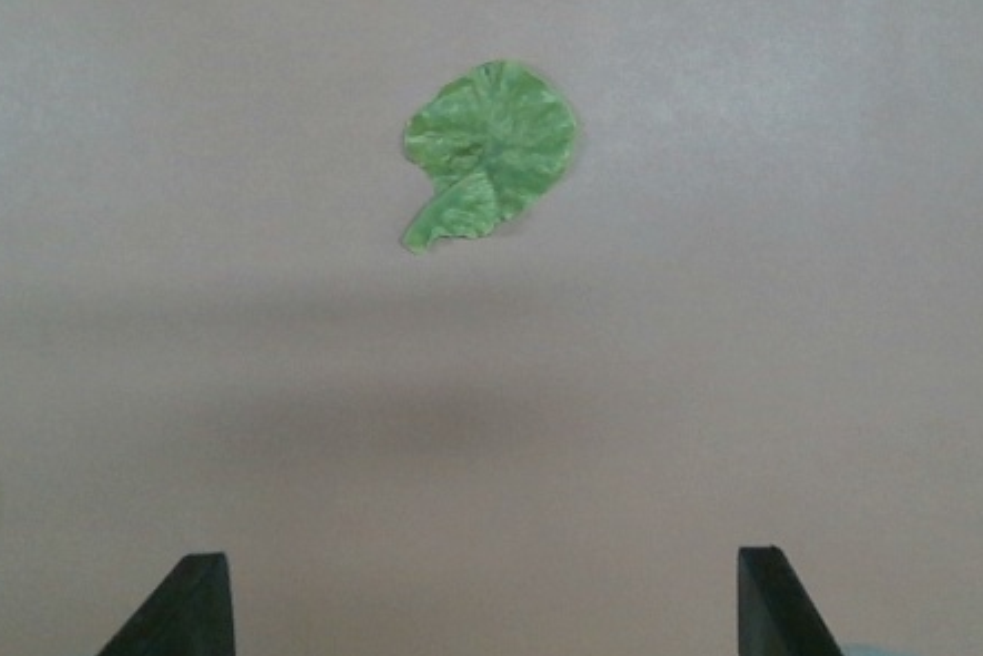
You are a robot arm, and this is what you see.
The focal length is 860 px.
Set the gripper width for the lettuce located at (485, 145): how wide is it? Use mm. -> Something like 126 millimeters.
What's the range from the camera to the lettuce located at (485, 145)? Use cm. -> 60.3 centimeters, roughly.
